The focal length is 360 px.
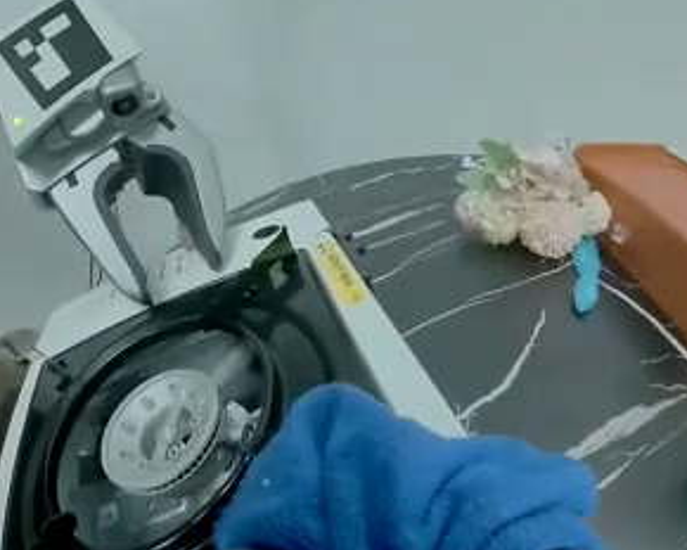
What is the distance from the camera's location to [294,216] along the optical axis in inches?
12.00

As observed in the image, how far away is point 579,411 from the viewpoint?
18.8 cm

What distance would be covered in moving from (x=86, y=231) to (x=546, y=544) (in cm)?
27.8

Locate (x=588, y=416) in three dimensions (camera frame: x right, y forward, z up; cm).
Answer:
(15.8, 18.3, -8.6)

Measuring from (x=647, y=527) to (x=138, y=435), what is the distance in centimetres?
28.1

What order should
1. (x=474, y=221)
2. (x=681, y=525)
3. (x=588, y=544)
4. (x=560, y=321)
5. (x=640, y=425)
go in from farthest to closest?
(x=474, y=221) → (x=560, y=321) → (x=640, y=425) → (x=681, y=525) → (x=588, y=544)

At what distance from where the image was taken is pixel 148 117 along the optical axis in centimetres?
23.2

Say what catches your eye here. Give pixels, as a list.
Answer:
- cloth (408, 515)

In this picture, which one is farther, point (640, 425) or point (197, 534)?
point (640, 425)

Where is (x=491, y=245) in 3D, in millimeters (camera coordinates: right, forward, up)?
(154, 360, 35)

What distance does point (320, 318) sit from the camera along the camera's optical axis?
19.6 cm

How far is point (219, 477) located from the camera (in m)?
0.131

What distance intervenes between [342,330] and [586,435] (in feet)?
0.543

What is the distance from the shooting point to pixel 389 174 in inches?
22.83

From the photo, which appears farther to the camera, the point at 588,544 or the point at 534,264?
the point at 534,264

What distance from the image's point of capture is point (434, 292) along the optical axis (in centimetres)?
31.6

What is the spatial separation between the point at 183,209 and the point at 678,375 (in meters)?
0.385

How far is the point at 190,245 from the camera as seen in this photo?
0.291 m
